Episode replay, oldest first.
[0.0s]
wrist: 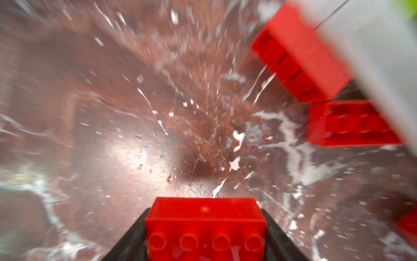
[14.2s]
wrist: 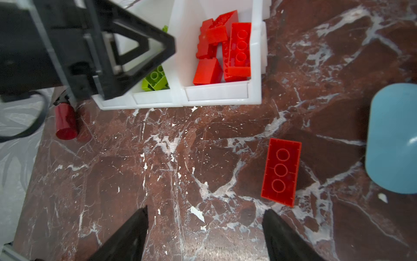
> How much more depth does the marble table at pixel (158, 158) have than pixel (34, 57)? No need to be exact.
About 7 inches
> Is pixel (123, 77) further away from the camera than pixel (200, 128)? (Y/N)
N
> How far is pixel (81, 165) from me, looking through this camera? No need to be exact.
About 16 inches
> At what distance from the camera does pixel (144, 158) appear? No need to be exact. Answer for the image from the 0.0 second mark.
About 5 inches
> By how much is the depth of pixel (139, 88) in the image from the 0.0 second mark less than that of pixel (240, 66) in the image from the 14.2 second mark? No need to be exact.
3 inches
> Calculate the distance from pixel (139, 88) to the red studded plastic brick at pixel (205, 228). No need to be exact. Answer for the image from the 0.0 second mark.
About 4 inches
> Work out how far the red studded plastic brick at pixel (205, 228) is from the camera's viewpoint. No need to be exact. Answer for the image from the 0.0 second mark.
About 3 inches
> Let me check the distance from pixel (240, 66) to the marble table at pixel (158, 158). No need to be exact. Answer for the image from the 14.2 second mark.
About 8 inches
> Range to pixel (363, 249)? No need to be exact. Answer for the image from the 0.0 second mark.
About 6 inches
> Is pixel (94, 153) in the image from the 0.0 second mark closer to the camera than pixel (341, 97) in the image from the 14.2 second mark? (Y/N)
Y
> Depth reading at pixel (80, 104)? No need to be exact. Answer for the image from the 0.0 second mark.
About 5 inches
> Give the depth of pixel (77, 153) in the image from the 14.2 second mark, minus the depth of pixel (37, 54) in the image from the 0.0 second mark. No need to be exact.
12 inches
